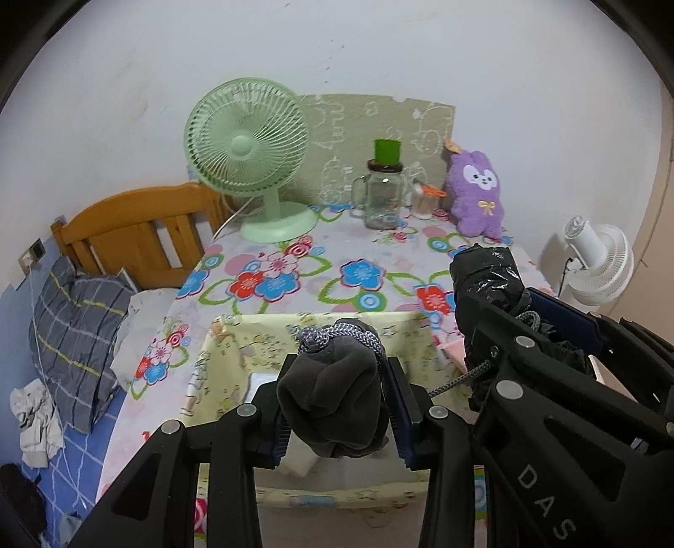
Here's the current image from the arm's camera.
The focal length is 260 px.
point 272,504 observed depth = 4.3 inches
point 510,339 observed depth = 3.0 inches
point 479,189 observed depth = 18.8 inches
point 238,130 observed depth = 12.2 inches
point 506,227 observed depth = 25.6 inches
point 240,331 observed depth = 8.9 inches
